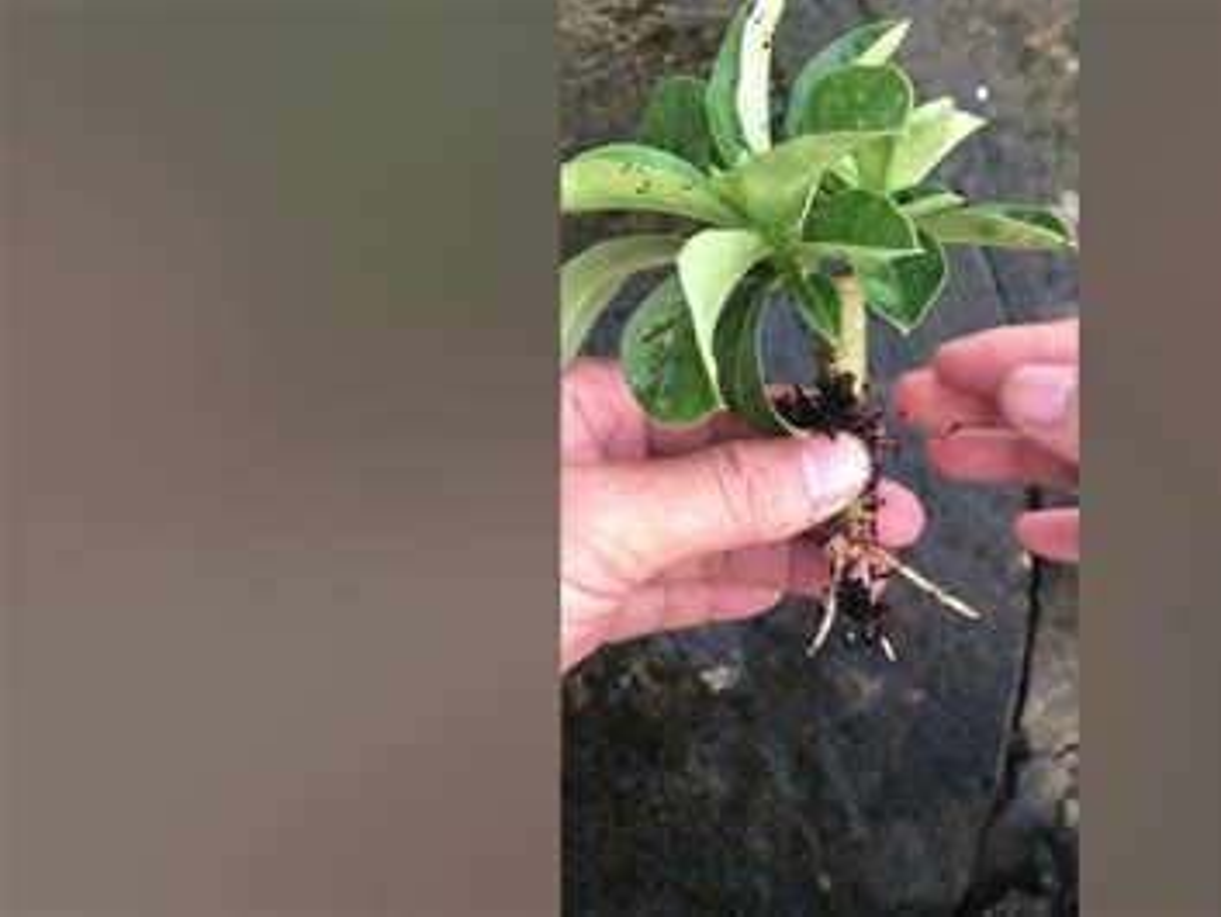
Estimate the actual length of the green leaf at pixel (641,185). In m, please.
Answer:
Around 0.053 m.
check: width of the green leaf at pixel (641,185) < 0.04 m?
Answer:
Yes.
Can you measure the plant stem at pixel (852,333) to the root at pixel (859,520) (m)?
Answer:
Around 0.056 m.
